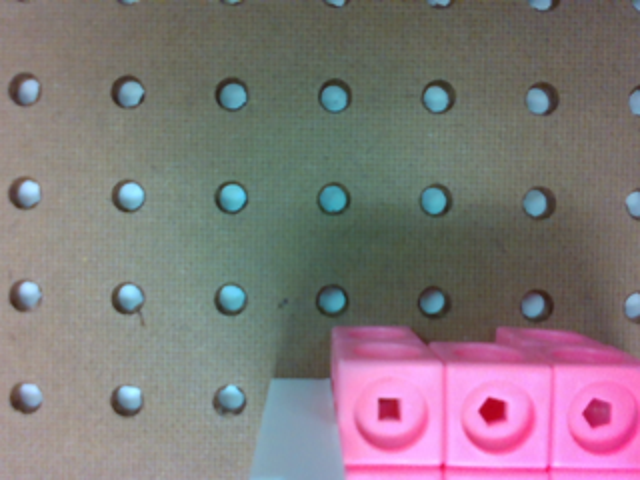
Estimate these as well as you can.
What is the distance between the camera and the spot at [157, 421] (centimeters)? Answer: Approx. 15.2 cm.
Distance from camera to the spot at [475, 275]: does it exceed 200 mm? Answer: No.
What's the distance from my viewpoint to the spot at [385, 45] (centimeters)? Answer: Approx. 15.1 cm.
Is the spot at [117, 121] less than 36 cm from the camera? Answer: Yes.
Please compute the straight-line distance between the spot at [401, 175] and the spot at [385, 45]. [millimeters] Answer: Approx. 32 mm.
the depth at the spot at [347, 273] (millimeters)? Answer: Approx. 152 mm.
